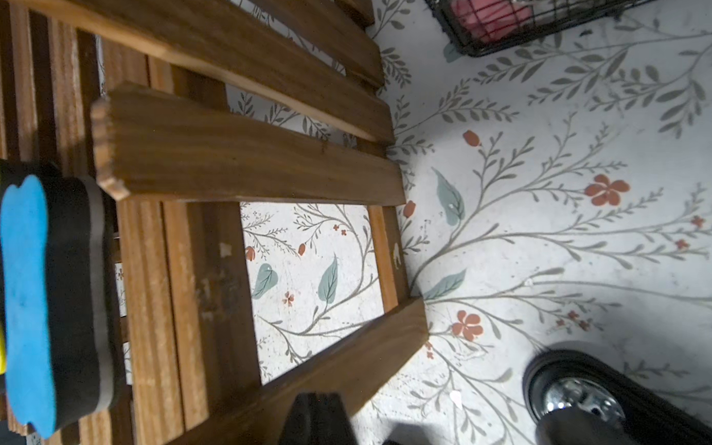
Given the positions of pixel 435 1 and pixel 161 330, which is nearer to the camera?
pixel 161 330

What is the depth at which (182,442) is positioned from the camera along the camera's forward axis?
0.076 metres

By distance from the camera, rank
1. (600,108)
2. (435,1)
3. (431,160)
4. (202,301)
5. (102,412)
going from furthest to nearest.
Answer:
(431,160)
(600,108)
(435,1)
(102,412)
(202,301)

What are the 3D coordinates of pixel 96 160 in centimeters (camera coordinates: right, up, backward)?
(-5.7, 1.3, -7.0)

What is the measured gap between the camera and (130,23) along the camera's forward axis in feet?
0.249

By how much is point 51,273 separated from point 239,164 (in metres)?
0.063

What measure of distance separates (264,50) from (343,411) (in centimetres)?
10.9

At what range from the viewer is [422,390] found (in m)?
0.217

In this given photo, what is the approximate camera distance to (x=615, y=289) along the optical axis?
17.5 cm

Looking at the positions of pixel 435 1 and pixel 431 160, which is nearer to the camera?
pixel 435 1

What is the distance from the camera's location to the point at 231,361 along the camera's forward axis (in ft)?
0.311

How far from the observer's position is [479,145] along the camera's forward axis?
0.655ft

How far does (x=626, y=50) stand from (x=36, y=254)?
245 millimetres

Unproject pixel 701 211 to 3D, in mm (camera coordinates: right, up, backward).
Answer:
(144, 5, -161)

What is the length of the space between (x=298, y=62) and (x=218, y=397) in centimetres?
11.3

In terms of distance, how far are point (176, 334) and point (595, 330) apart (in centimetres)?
18.5

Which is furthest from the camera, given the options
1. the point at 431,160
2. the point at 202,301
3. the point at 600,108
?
the point at 431,160

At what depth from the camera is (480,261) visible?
0.201 meters

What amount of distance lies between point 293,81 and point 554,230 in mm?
145

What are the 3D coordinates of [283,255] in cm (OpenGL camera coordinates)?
(-5.8, -2.4, -26.5)

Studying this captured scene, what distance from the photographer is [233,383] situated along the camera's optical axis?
0.094m

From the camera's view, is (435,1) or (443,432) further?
(443,432)

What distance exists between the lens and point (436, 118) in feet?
0.689
